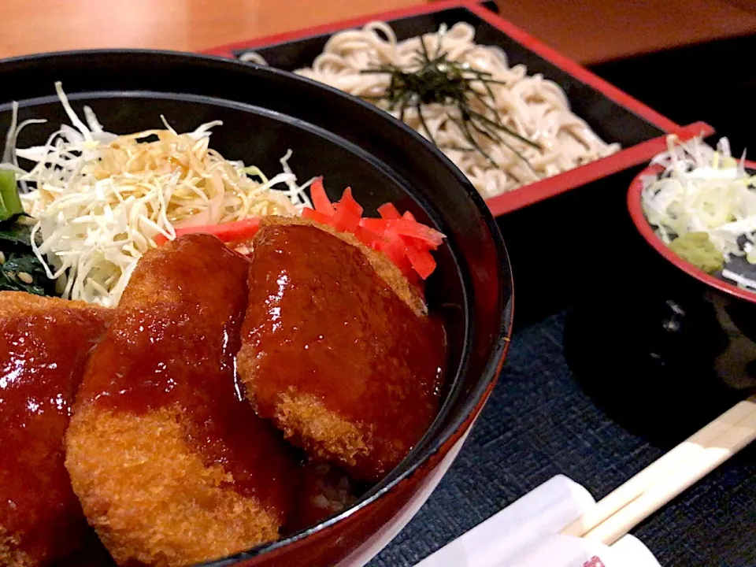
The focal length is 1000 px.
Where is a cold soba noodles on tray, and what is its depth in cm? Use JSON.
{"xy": [462, 101], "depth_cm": 46.0}
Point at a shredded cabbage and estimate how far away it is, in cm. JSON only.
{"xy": [132, 196], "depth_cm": 30.3}
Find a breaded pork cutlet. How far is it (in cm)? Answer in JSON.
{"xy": [339, 347], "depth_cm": 23.2}
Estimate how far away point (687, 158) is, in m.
0.39
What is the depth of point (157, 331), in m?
0.23
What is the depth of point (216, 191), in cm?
30.8
